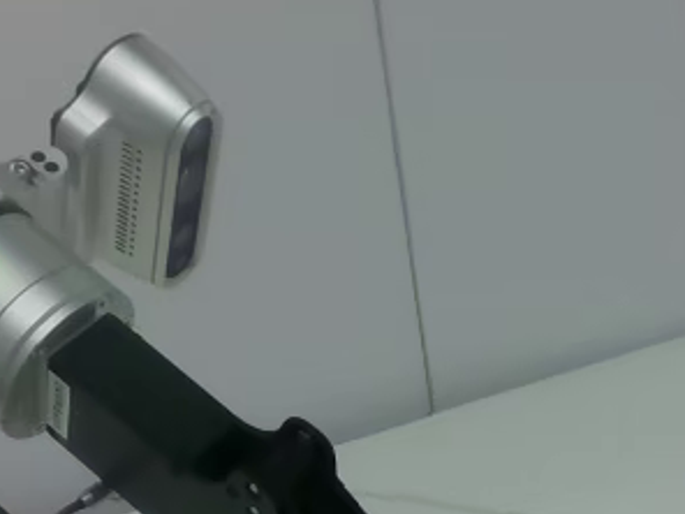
Range to pixel [420, 290]? -> 106.8 cm
Pixel [378, 366] nearer to the lens than pixel [667, 332]? (Y/N) -> Y
Find the depth of pixel [572, 47]. -> 115.4 cm
Depth of pixel [413, 311] from the viewer? -> 106.4 cm
Along the viewing direction, how far away is pixel [369, 262]? -> 104.0 cm
camera to pixel [86, 45] distance pls -> 91.3 cm
